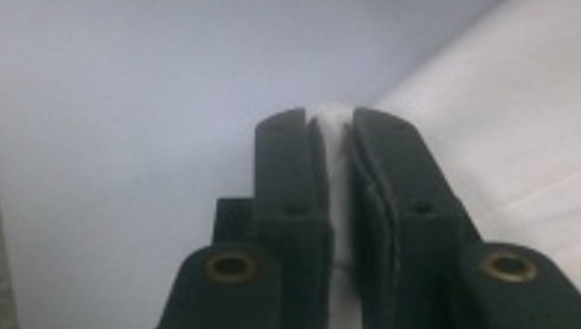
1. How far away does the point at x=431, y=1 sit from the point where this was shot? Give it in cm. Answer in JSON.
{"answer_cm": 12.2}
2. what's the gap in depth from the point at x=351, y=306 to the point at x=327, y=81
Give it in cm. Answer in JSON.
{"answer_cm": 2.3}
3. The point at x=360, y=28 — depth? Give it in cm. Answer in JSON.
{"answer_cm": 11.8}
